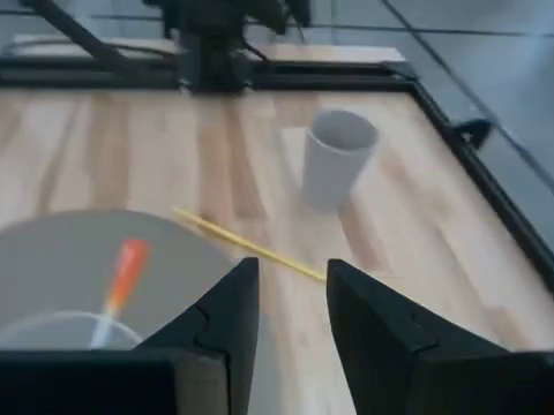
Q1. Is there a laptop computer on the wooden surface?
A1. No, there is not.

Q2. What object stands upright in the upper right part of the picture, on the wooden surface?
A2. A grey cup.

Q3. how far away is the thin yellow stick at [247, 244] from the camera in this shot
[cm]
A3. 42.8 cm

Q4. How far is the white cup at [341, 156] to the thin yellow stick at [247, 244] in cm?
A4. 14.3 cm

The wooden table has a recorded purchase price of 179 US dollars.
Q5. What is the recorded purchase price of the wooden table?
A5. 179 US dollars.

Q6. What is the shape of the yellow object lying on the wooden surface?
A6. It is long, thin and straight, like a stick.

